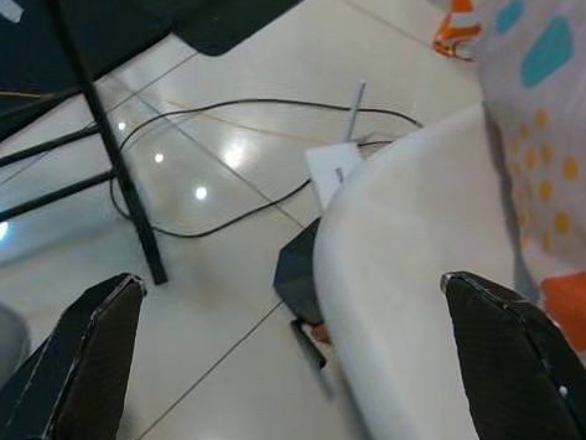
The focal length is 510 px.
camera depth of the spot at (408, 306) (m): 0.434
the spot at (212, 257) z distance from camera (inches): 35.2
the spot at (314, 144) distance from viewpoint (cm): 104.0
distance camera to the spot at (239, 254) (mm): 900
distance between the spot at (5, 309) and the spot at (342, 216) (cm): 34.6
